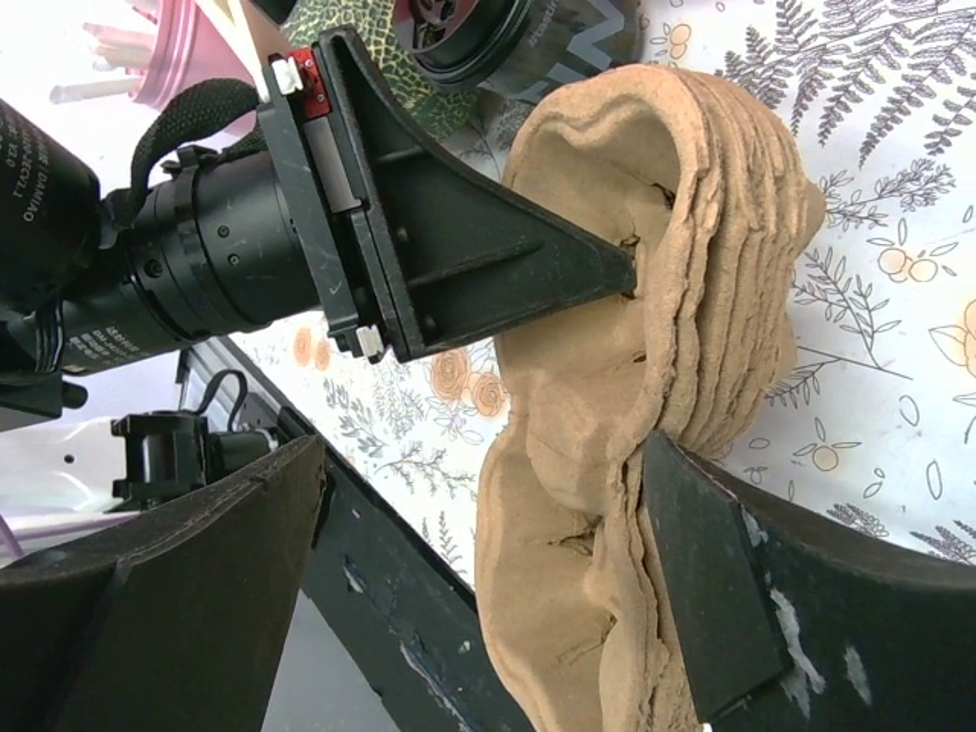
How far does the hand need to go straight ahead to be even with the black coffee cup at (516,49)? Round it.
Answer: About 18 cm.
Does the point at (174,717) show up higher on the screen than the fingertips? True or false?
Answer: False.
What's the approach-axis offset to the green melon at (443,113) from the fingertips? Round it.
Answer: 25 cm more.
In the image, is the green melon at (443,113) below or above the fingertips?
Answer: The green melon at (443,113) appears above the fingertips in the image.
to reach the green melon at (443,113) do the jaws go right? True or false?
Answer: False
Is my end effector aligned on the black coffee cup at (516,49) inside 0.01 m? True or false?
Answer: False
